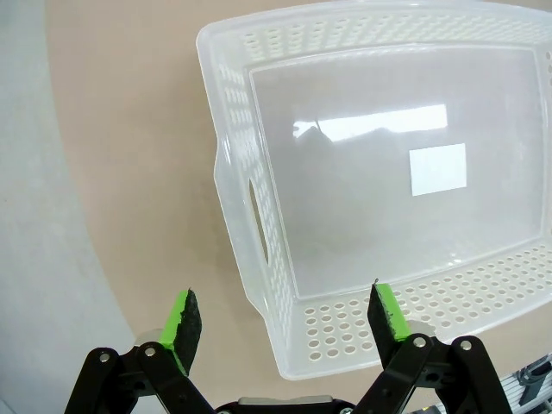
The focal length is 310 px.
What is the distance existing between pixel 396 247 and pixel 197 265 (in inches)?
6.39

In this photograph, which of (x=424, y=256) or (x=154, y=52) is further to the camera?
(x=424, y=256)

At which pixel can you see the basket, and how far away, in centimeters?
[231, 103], 15.4 centimeters

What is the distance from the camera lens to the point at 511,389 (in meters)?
0.51

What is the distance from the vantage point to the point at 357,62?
0.20 m

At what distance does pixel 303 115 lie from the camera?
20.9 centimetres

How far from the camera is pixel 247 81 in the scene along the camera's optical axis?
7.88 inches

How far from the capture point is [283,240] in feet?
0.77

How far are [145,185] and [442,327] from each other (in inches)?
9.69

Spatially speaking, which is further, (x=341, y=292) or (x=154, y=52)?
(x=341, y=292)

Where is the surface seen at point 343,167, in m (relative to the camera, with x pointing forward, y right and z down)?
(0.219, 0.049, -0.031)

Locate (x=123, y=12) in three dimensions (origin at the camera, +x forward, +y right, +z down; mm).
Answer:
(183, -116, -151)

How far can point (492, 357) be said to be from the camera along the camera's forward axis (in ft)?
0.93

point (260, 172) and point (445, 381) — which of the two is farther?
point (260, 172)

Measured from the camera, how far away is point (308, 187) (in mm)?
225

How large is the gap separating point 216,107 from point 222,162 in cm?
2.7

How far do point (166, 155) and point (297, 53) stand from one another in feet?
0.39

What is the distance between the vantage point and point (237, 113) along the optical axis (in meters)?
0.16
